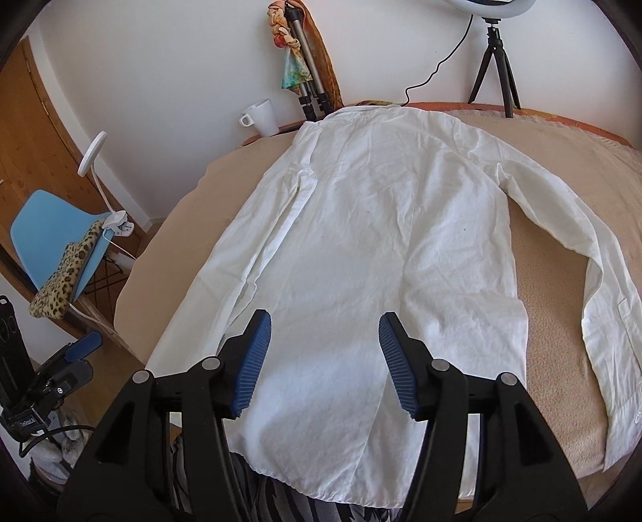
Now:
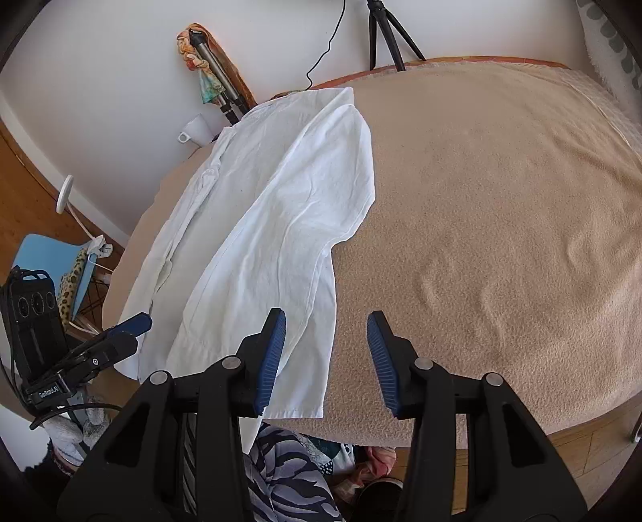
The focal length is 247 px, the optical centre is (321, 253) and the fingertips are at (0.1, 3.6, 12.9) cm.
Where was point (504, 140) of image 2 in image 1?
[612, 228]
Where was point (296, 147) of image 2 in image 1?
[436, 174]
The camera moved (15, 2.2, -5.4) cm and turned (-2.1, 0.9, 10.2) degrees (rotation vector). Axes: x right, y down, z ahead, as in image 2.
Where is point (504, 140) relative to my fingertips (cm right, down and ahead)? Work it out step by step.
Same point in image 1: (612, 228)
Lens distortion: too large to triangulate
Estimated depth ≈ 18.5 cm
Right of the camera ≈ 19.1 cm
Down from the camera ≈ -11.8 cm
Offset = (right, down, depth) − fingertips = (19.1, -11.8, 18.5) − (0.1, 3.6, 12.9) = (19.0, -15.4, 5.6) cm
Between the fingers? no
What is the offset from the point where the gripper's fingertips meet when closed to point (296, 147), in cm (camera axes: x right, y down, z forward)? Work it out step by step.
Same point in image 1: (436, 174)
Lens distortion: too large to triangulate
Estimated depth ≈ 29.1 cm
Right of the camera ≈ -3.2 cm
Down from the camera ≈ -13.3 cm
Offset = (right, down, depth) − fingertips = (-3.2, -13.3, 29.1) − (0.1, 3.6, 12.9) = (-3.3, -16.9, 16.2) cm
Between the fingers? no
